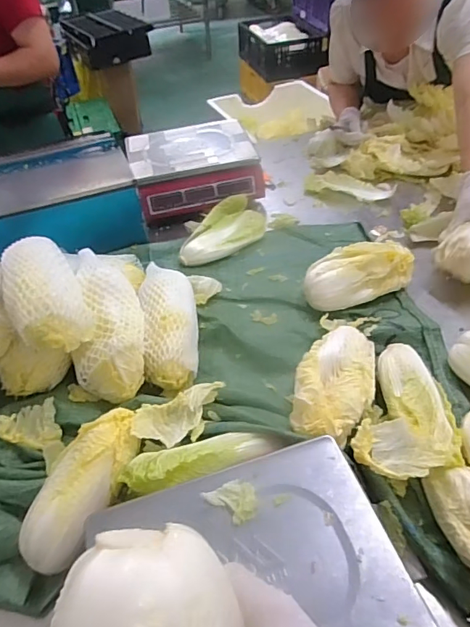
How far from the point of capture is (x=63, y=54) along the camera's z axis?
6.579 ft

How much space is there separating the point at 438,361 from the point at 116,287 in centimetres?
52.5

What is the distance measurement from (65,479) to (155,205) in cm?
64.5

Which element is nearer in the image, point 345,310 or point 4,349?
point 4,349

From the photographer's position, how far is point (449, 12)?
1065 mm

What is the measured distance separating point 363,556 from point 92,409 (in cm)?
43.5

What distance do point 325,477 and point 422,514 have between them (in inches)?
6.56

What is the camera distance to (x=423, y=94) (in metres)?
1.21

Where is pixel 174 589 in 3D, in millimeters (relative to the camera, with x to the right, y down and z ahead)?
(-32, 149, 252)

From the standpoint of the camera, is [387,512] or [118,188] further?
[118,188]

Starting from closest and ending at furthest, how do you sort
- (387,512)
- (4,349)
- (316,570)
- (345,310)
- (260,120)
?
(316,570)
(387,512)
(4,349)
(345,310)
(260,120)

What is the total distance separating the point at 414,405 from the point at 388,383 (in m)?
0.06

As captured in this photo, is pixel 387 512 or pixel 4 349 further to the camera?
pixel 4 349

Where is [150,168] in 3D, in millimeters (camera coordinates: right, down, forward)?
(-189, -327, 1052)

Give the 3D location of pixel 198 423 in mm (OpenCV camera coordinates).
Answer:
(-50, 150, 639)

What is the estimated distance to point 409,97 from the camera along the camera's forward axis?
124.5 cm

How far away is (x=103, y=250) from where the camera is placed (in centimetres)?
94.1

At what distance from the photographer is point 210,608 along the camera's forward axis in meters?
0.26

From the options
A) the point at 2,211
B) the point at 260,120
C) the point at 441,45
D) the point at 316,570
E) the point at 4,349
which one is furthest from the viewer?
the point at 260,120

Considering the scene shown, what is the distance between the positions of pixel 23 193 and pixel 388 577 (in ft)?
2.93

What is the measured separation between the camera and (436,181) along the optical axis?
1.14 m

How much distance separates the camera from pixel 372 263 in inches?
32.90

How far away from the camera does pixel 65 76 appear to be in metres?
2.02
